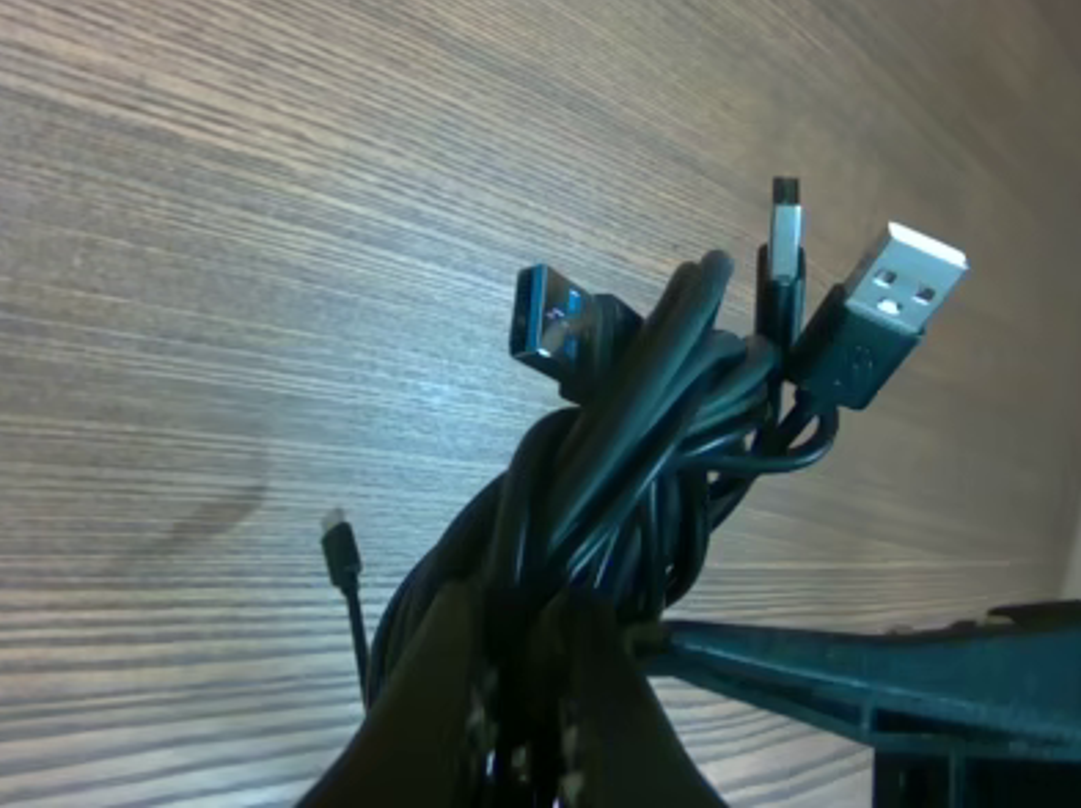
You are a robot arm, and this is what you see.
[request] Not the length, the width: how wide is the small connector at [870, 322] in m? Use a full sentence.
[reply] To fit around the small connector at [870, 322], the fingers should spread 0.016 meters.
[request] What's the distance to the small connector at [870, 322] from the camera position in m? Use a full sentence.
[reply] In camera coordinates, the small connector at [870, 322] has a depth of 0.138 meters.
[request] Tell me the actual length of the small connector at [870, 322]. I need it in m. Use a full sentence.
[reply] The estimate for the length of the small connector at [870, 322] is 0.030 meters.
